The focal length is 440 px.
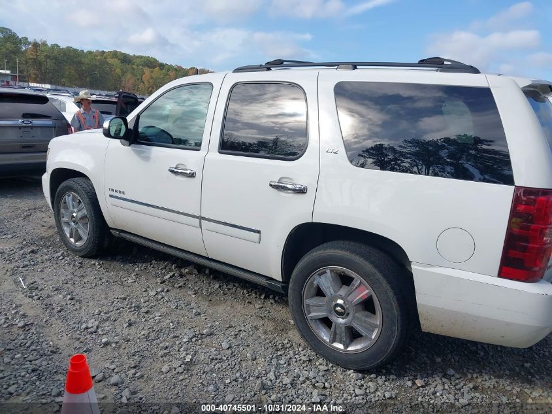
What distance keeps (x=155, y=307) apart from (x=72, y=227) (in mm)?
1569

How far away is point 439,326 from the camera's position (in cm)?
262

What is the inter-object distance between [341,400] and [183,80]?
9.26 ft

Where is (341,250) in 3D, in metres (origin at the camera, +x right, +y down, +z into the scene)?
(0.42, 0.28, 2.81)

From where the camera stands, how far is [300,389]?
271 centimetres

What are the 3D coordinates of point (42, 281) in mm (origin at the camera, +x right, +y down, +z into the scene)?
(-2118, 676, 4016)

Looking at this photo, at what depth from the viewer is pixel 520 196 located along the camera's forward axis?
228 centimetres

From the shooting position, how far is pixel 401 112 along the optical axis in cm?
269

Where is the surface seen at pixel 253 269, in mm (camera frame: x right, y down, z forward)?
(-169, 477, 3359)

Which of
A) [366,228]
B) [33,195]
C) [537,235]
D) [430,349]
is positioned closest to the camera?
[537,235]

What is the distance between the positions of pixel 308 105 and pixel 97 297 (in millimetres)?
2393

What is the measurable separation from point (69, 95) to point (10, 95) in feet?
14.3

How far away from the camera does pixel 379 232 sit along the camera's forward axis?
2.64m

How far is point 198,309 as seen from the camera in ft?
11.9

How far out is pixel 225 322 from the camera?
11.3 ft

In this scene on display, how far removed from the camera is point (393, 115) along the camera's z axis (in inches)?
107

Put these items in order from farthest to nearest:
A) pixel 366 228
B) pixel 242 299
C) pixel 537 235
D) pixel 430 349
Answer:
pixel 242 299 > pixel 430 349 > pixel 366 228 > pixel 537 235

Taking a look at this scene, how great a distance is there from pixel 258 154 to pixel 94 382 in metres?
1.82

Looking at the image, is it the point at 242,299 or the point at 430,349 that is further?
the point at 242,299

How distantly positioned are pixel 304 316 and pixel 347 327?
31 cm

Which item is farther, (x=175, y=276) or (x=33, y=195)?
(x=33, y=195)

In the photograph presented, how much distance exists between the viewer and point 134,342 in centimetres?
313

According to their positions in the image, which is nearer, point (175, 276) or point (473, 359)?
point (473, 359)
